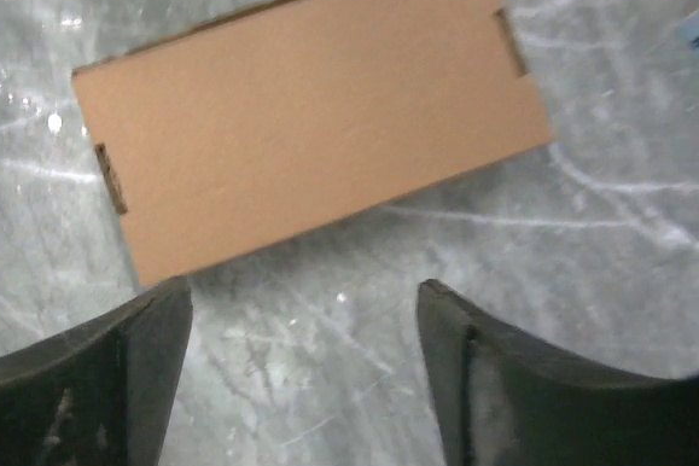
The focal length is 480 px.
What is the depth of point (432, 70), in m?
0.197
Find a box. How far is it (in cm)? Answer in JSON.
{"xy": [316, 105], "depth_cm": 19.4}
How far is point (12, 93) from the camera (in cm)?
24.0
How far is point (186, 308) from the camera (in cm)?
14.1
